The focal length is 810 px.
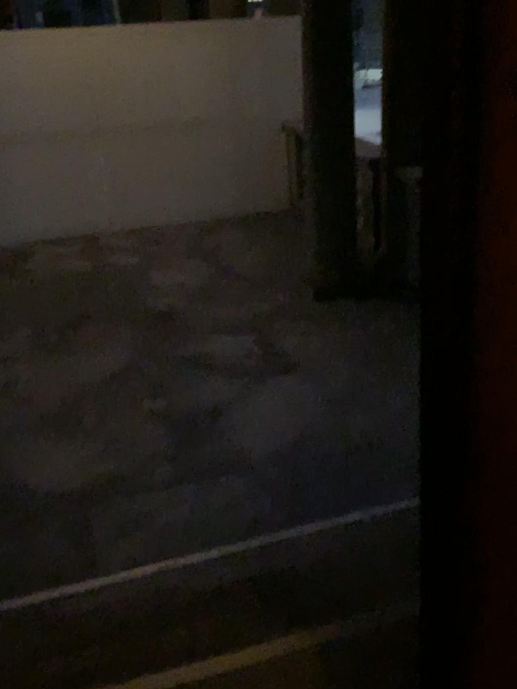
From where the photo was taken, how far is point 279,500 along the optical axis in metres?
3.99

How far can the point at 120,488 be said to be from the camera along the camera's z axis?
13.8 feet

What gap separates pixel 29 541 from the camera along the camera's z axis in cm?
385

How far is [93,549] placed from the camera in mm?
3739

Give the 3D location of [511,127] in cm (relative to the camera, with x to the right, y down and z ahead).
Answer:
(32, -28, 100)

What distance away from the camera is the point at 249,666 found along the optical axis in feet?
6.70

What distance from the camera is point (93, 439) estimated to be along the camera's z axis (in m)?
4.73

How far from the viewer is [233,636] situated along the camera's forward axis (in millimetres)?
2242

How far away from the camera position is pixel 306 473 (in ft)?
13.8

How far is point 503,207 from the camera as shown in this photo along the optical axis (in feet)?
3.43
